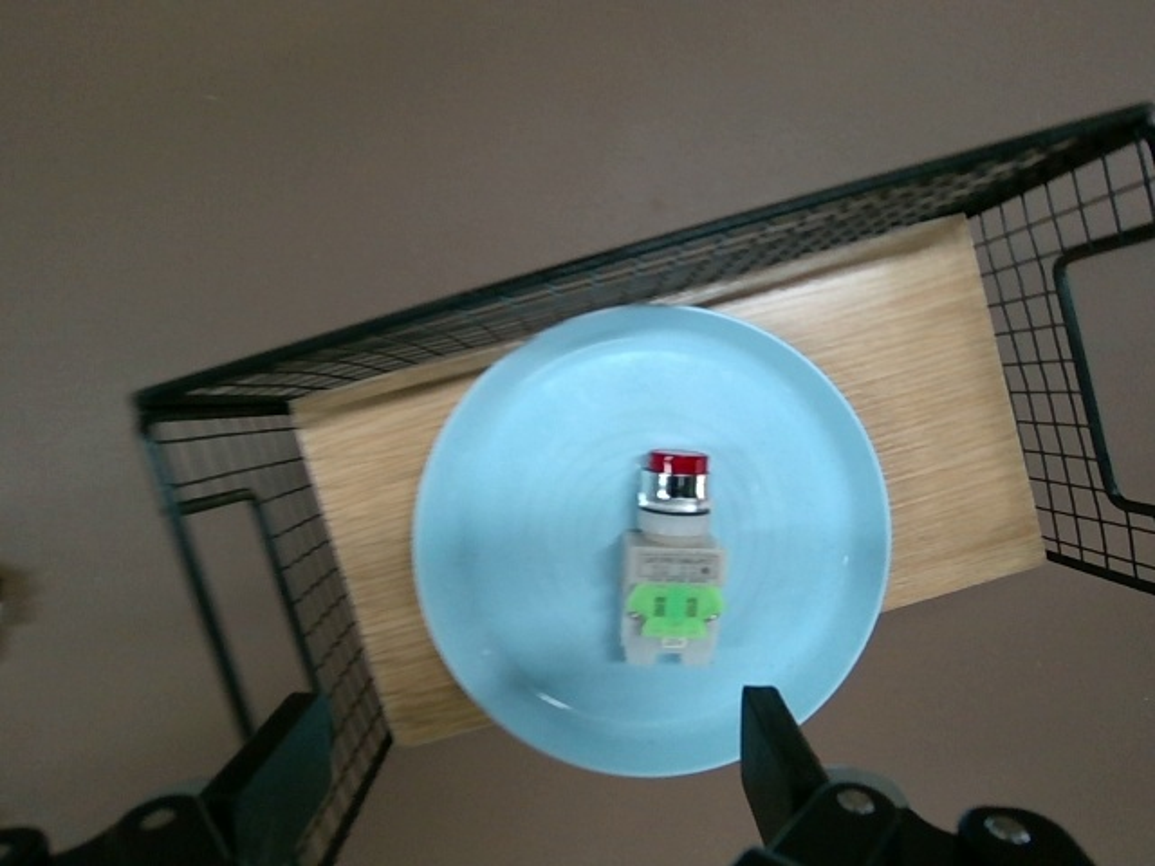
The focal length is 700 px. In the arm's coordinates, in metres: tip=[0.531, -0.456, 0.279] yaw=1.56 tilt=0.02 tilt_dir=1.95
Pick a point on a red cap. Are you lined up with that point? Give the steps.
Red cap: pixel (663, 460)
Where the gripper would land: (552, 569)
Gap right in the picture ≈ 0.043 m
Gap up in the picture ≈ 0.045 m
Picture right, in the arm's axes = (cos(yaw), sin(yaw)) = (cos(1.56), sin(1.56)) = (0.011, 1.000)
Picture up, in the arm's axes = (-sin(yaw), cos(yaw)) = (-1.000, 0.011)
Move = gap right * picture right + gap up * picture up = 0.043 * (0.011, 1.000) + 0.045 * (-1.000, 0.011) = (-0.045, 0.043) m
New position = tip + move = (0.531, -0.456) + (-0.045, 0.043) = (0.486, -0.413) m
Distance to move = sqrt((-0.045)^2 + 0.043^2) = 0.062 m
Lined up (within 0.02 m)? 0.062 >= 0.02, so no
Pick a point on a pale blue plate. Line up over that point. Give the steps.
Pale blue plate: pixel (527, 495)
Where the gripper would land: (552, 569)
Gap right in the picture ≈ -0.009 m
Gap up in the picture ≈ 0.031 m
Picture right, in the arm's axes = (cos(yaw), sin(yaw)) = (cos(1.56), sin(1.56)) = (0.011, 1.000)
Picture up, in the arm's axes = (-sin(yaw), cos(yaw)) = (-1.000, 0.011)
Move = gap right * picture right + gap up * picture up = -0.009 * (0.011, 1.000) + 0.031 * (-1.000, 0.011) = (-0.031, -0.009) m
New position = tip + move = (0.531, -0.456) + (-0.031, -0.009) = (0.500, -0.465) m
Distance to move = sqrt((-0.031)^2 + (-0.009)^2) = 0.032 m
Lined up to begin with (within 0.02 m)? 0.032 >= 0.02, so no
